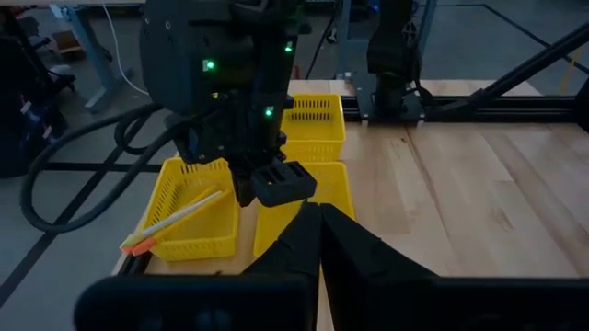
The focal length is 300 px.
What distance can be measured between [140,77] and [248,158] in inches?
109.05

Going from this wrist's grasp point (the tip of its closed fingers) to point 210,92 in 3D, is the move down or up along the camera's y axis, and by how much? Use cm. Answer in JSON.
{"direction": "up", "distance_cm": 7.5}

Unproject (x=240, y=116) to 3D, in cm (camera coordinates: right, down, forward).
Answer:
(-5.0, -4.7, 26.7)

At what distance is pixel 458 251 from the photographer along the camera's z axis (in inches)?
14.80

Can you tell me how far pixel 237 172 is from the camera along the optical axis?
308 mm

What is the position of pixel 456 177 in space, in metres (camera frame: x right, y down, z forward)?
(0.254, 0.015, 0.472)

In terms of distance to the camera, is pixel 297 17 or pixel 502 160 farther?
pixel 502 160

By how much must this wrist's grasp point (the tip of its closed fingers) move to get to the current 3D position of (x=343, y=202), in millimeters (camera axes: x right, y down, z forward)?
(53, 27, 290)

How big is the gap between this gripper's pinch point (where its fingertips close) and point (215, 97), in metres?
0.162

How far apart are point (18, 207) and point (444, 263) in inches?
79.21

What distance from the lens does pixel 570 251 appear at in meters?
0.372

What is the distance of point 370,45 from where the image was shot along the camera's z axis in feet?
1.686

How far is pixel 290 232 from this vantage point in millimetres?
81

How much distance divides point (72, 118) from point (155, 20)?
2477 millimetres

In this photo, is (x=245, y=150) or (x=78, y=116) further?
(x=78, y=116)

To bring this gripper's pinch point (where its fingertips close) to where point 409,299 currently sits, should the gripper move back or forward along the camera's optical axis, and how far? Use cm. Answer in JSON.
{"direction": "back", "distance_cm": 6.9}

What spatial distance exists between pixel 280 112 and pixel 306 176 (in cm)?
6.7

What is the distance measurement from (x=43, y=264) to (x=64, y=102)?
5.074 feet

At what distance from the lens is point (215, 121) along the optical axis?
25.5cm

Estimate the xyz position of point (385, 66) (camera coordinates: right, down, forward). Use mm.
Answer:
(154, -177, 516)

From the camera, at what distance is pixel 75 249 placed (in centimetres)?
133.7

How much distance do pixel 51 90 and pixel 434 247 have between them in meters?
2.697

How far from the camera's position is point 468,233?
1.293ft

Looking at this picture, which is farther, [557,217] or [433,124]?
[433,124]

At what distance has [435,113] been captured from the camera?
0.577 m

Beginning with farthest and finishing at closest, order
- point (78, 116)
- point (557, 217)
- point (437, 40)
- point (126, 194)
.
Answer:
point (437, 40), point (78, 116), point (126, 194), point (557, 217)

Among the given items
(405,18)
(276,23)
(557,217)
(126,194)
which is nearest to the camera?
(276,23)
